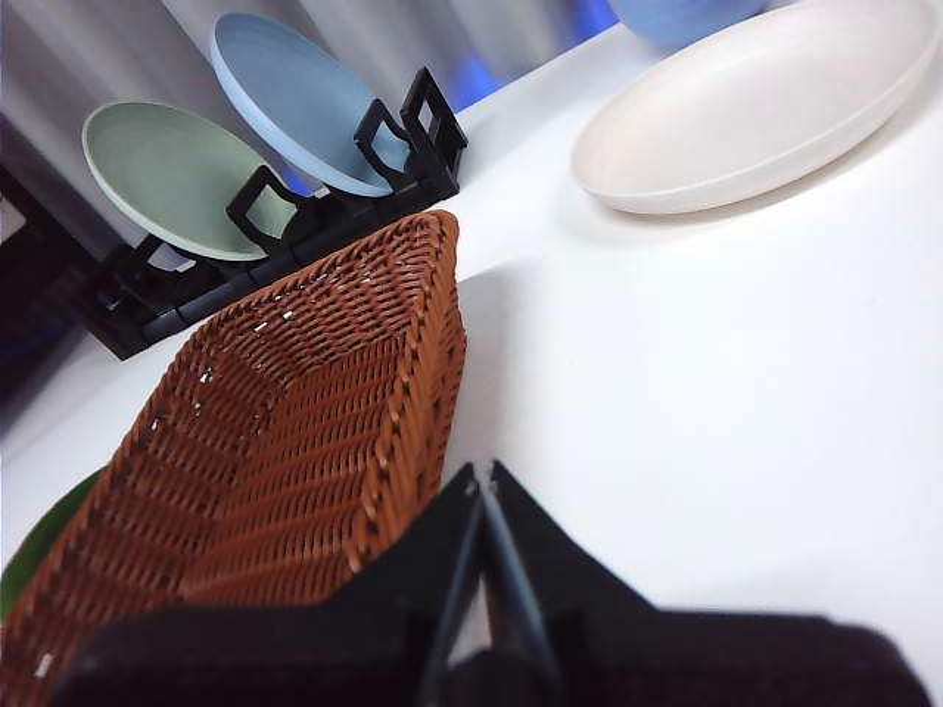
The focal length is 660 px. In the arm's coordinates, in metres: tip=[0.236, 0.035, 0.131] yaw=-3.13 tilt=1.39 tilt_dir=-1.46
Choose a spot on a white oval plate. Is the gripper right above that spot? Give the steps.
White oval plate: pixel (752, 103)
Where the gripper would land: below the picture
Offset right in the picture ≈ 0.144 m
Offset up in the picture ≈ 0.334 m
Picture right, in the arm's axes = (cos(yaw), sin(yaw)) = (cos(-3.13), sin(-3.13)) = (-1.000, -0.012)
Picture up, in the arm's axes = (-sin(yaw), cos(yaw)) = (0.012, -1.000)
Move = offset right * picture right + offset up * picture up = 0.144 * (-1.000, -0.012) + 0.334 * (0.012, -1.000) = (-0.140, -0.336) m
Goal = tip + move = (0.236, 0.035) + (-0.140, -0.336) = (0.096, -0.301) m
Length of the move = sqrt((-0.140)^2 + (-0.336)^2) = 0.364 m
Lined up (within 0.02 m)? 0.364 >= 0.02, so no
